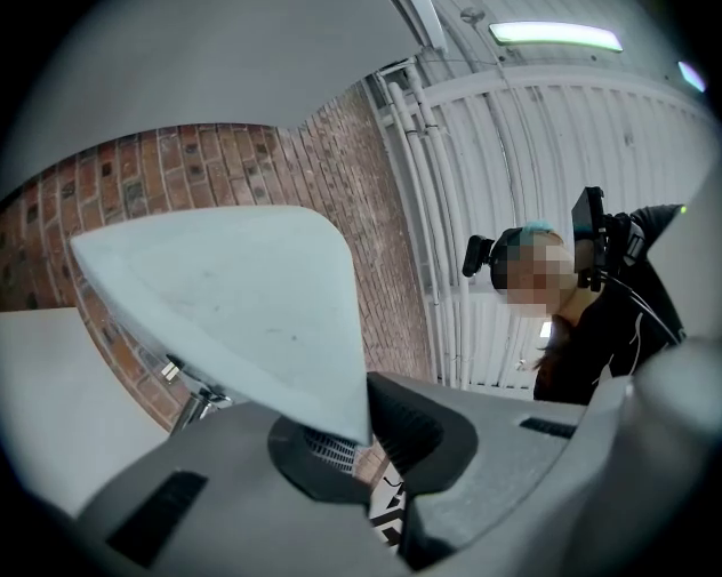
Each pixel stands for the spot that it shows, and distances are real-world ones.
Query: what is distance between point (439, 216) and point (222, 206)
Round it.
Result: Around 1.4 m.
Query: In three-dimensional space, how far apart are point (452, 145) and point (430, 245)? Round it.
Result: Looks like 1.0 m.
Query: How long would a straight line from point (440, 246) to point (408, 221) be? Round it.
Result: Close to 0.4 m.
